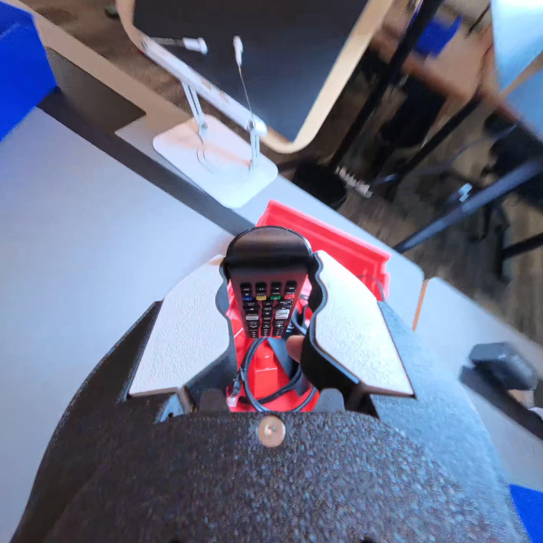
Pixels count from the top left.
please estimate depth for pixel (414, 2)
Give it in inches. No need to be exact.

49

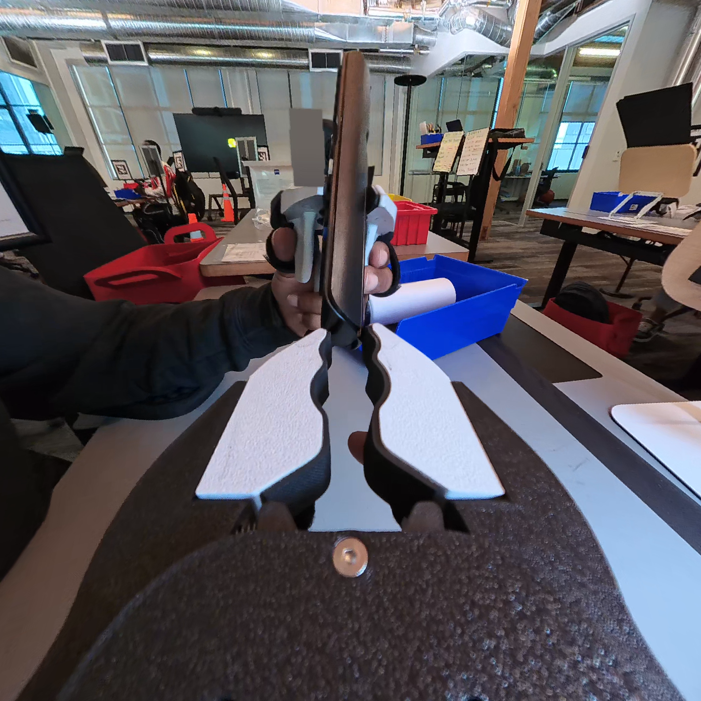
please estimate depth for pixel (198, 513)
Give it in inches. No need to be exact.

2

